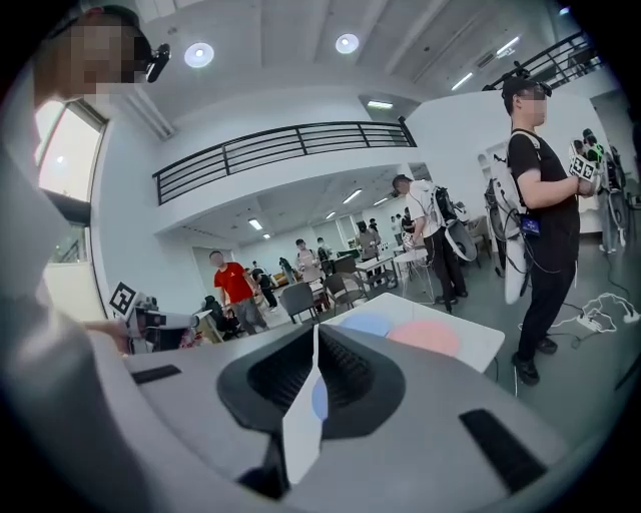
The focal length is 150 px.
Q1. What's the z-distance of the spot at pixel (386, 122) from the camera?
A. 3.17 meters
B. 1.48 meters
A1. A

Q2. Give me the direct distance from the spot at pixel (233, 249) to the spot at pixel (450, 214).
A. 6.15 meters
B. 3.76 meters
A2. A

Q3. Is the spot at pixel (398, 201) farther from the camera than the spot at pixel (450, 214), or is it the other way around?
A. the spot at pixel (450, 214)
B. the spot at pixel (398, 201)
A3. B

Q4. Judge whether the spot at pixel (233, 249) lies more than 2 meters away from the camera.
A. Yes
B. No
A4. A

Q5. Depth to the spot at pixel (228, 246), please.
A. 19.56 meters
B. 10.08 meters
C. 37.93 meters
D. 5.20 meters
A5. D

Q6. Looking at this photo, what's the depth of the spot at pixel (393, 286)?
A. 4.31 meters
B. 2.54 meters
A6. B

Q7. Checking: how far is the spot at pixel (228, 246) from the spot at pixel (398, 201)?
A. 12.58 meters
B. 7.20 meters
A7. B

